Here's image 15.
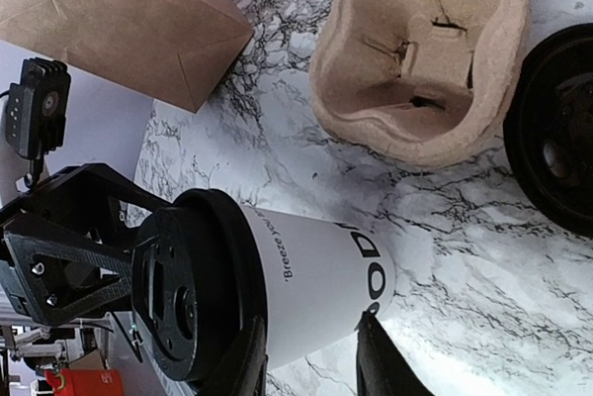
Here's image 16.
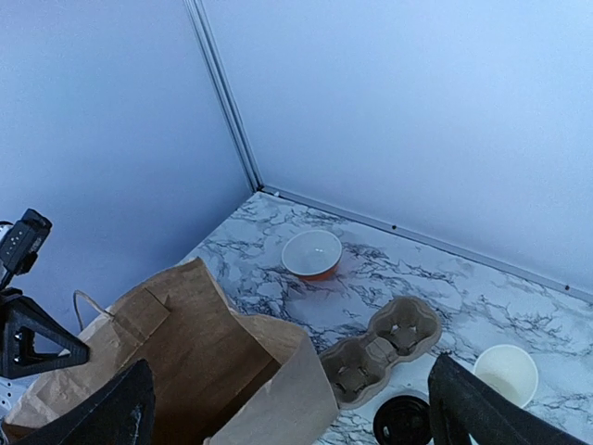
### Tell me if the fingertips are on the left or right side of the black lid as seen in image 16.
Left

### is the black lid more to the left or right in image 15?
Right

